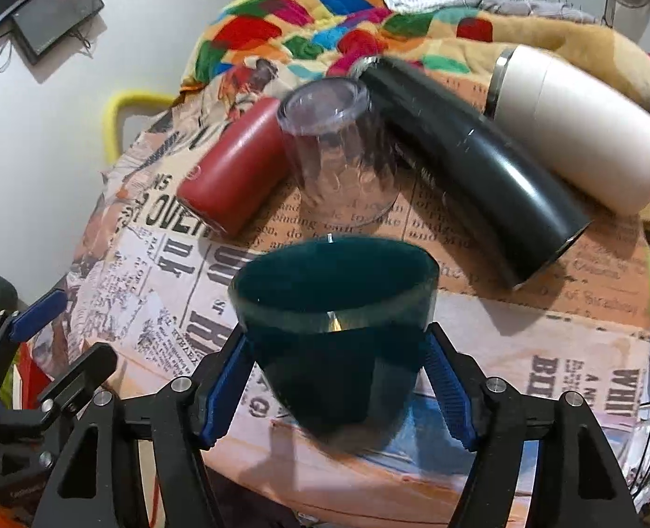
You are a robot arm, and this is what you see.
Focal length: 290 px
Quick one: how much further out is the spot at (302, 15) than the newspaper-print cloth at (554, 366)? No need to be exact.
17 inches
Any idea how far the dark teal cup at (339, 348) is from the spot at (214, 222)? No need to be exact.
6 inches
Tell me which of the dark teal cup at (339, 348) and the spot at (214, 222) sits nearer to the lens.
the dark teal cup at (339, 348)
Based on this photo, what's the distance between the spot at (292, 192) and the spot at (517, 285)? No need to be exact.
7 inches
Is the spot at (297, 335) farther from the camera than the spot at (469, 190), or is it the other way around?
the spot at (469, 190)
